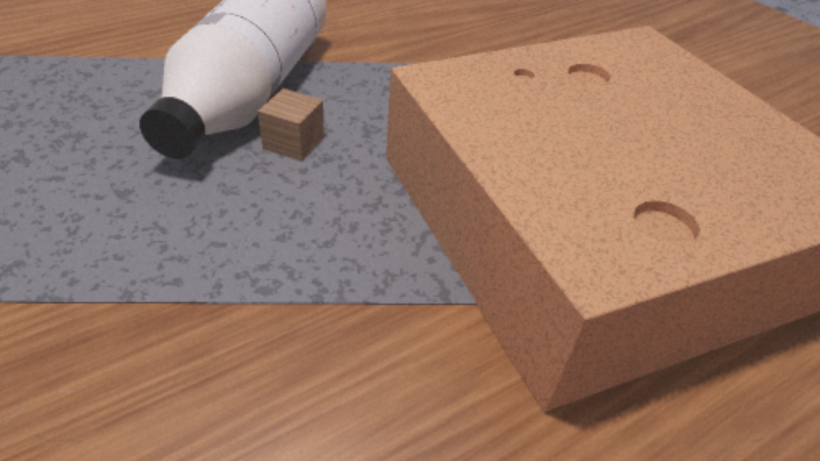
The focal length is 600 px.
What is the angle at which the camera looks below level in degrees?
44
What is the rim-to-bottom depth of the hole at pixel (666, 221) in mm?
5
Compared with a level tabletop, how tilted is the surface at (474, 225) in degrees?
90
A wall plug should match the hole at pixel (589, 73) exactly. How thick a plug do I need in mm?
21
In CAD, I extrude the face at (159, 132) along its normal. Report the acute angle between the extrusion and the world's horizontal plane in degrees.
0
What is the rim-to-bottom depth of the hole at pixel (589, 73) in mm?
5
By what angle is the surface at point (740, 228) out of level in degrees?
0
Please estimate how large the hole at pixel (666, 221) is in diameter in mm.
24
